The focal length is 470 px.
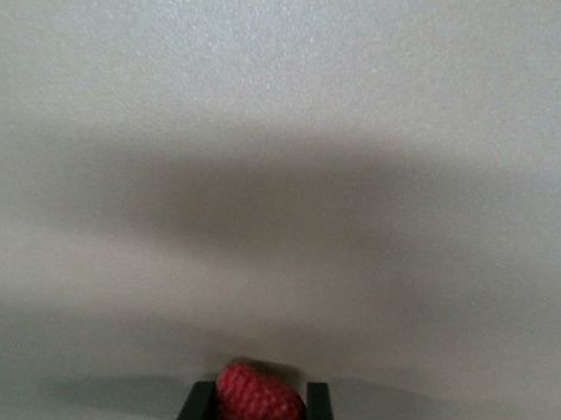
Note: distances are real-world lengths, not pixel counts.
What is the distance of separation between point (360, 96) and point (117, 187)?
7.7 cm

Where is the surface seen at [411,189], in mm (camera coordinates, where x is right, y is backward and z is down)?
(40, -142, -6)

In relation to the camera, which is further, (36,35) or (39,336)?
(39,336)

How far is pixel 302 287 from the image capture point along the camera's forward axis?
0.149 meters

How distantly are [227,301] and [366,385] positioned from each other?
58 mm

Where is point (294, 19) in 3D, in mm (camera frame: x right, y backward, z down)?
(4, -130, -52)

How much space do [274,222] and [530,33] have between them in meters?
0.091

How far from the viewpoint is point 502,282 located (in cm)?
15.0

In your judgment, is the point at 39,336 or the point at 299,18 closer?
the point at 299,18

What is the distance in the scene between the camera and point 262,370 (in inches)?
6.15

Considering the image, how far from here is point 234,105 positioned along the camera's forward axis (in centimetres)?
13.5

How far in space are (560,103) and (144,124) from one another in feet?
0.399

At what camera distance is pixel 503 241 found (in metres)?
0.147

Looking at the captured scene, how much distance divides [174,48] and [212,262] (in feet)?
0.208

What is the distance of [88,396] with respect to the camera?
0.158 meters

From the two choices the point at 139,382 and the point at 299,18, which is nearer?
the point at 299,18

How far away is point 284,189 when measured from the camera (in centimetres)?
14.1

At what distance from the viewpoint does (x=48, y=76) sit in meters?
0.132

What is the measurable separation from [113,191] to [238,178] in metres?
0.038

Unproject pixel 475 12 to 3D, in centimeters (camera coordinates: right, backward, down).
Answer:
(5.4, -13.0, -5.5)

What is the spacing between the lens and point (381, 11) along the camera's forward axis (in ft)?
0.426
